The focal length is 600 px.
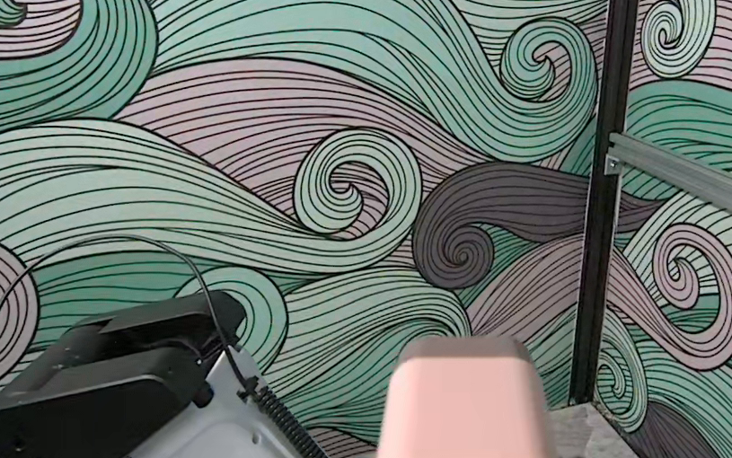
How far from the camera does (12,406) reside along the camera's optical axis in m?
0.33

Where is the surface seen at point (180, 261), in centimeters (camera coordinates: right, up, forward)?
(-21.6, -3.1, 78.6)

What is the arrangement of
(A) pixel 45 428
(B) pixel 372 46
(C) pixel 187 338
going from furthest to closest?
(B) pixel 372 46 > (C) pixel 187 338 > (A) pixel 45 428

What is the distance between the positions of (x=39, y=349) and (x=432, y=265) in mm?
481

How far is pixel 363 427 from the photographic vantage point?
925mm

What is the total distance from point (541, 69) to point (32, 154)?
2.052ft

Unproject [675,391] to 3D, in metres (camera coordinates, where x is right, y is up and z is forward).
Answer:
(0.423, -0.204, 0.796)

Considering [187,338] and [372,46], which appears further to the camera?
[372,46]

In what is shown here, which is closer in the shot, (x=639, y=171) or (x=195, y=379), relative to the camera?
(x=195, y=379)

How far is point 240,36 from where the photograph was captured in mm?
715

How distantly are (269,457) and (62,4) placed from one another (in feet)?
1.73

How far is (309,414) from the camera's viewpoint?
89.8 cm

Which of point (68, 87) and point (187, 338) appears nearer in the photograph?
point (187, 338)

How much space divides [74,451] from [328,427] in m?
0.60

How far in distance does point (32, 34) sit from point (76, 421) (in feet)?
1.59

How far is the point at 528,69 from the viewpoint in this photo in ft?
2.65

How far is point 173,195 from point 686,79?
0.65 metres

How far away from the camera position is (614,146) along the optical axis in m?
0.84

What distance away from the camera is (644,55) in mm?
784

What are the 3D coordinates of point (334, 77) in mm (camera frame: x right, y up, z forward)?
(-34, 179, 755)

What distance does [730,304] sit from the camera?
68.9cm

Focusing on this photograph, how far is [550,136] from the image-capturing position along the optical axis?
2.784ft

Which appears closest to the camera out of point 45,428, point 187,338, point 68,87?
point 45,428
